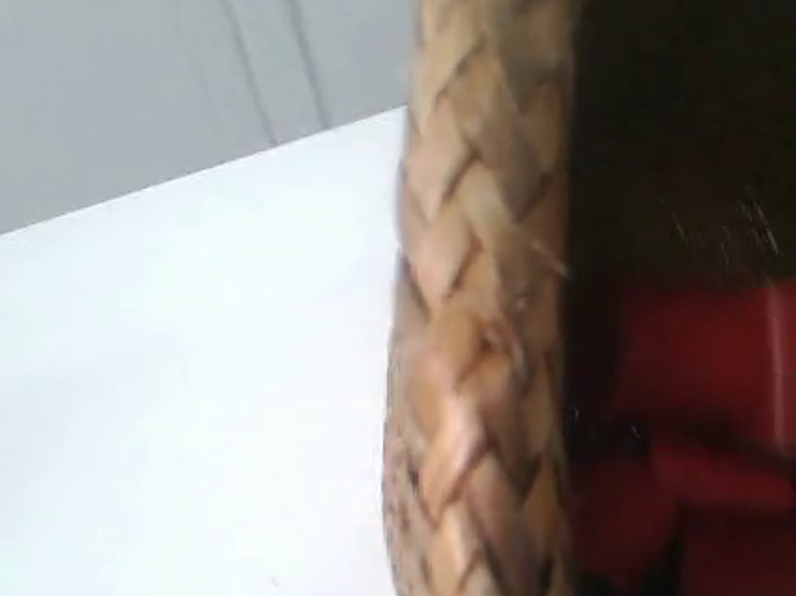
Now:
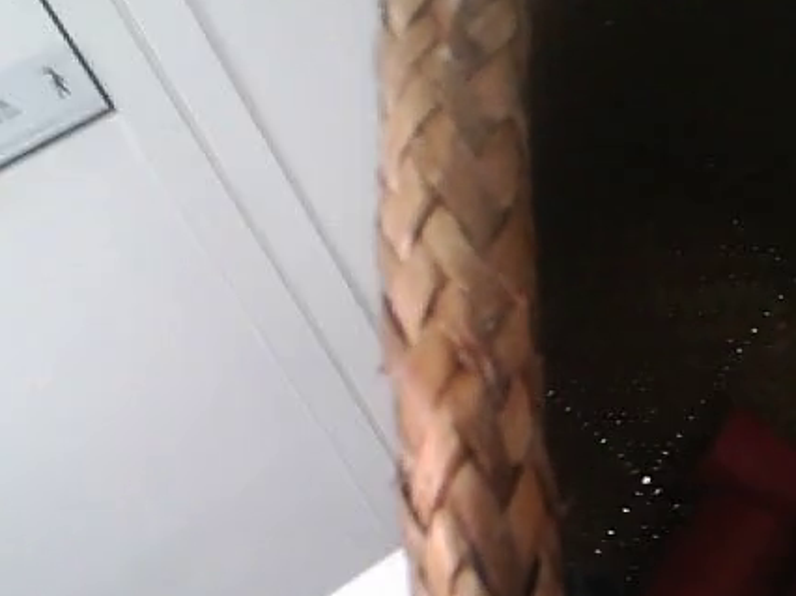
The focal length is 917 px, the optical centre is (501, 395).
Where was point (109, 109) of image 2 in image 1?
out of view
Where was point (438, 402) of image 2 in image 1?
moved
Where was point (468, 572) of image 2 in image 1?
moved
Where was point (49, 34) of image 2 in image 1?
out of view
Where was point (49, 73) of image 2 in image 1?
out of view
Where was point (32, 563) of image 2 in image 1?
out of view
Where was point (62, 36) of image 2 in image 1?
out of view
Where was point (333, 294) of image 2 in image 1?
out of view
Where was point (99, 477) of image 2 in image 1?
out of view
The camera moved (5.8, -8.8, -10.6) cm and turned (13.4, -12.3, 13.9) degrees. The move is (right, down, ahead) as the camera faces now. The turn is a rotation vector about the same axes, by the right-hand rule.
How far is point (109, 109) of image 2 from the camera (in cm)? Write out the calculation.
Same point in image 1: out of view, so can't triangulate
Depth by eye ≈ 91.9 cm
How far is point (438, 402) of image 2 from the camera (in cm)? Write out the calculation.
Same point in image 1: it moved, so can't triangulate
Depth by eye ≈ 7.3 cm
